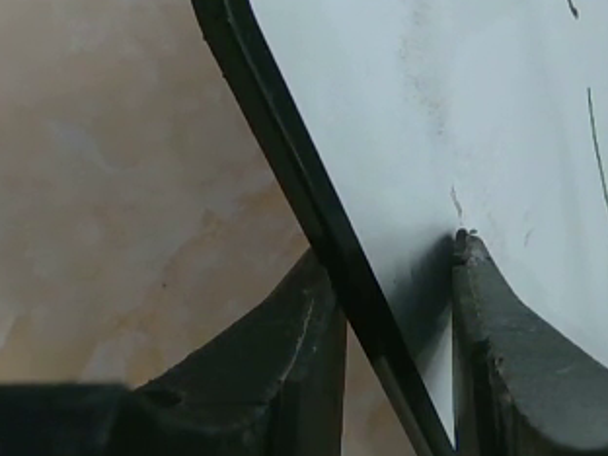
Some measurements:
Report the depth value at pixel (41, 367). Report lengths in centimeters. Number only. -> 23.7
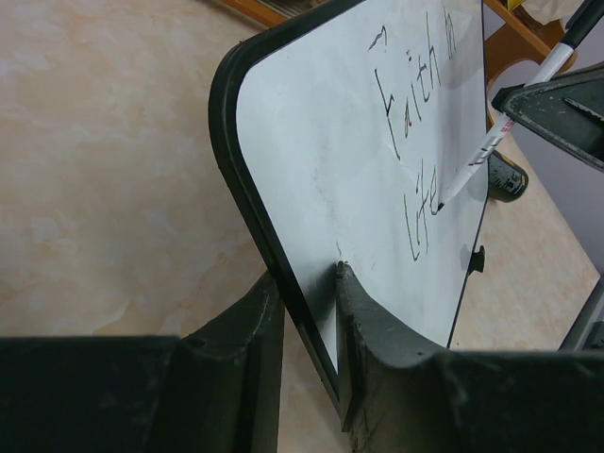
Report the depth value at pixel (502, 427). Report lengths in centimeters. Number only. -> 3.1
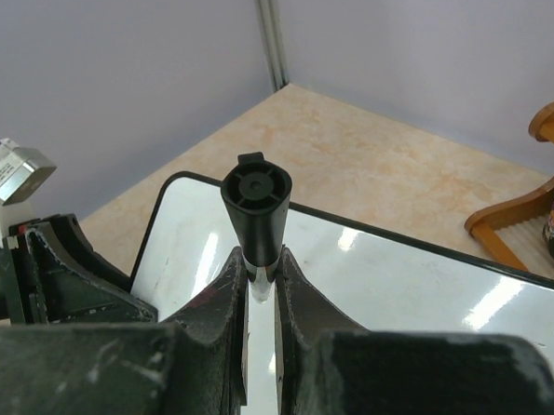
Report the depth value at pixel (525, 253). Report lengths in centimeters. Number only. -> 42.5
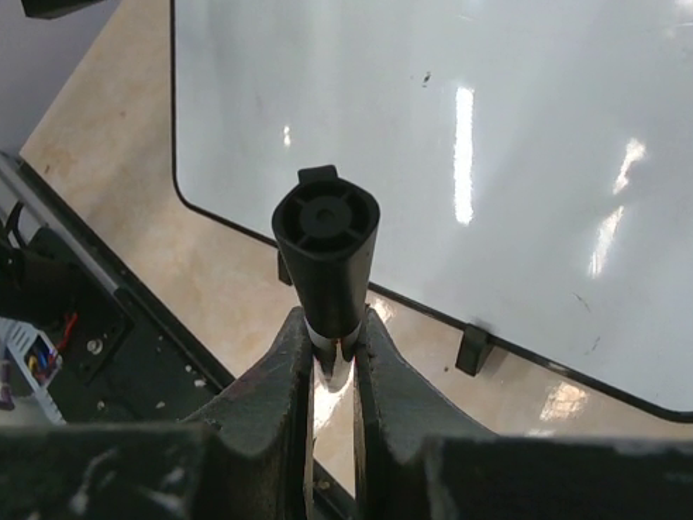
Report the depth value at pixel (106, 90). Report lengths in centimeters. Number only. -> 62.8
